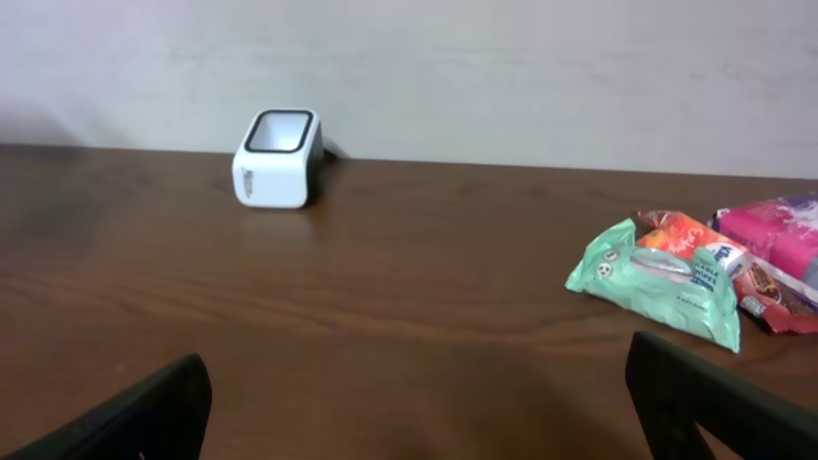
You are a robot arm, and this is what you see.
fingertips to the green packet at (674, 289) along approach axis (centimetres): 19.7
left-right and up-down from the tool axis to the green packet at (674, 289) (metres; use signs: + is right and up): (0.204, -0.102)
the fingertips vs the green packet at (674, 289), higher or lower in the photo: lower
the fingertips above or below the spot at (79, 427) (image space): above
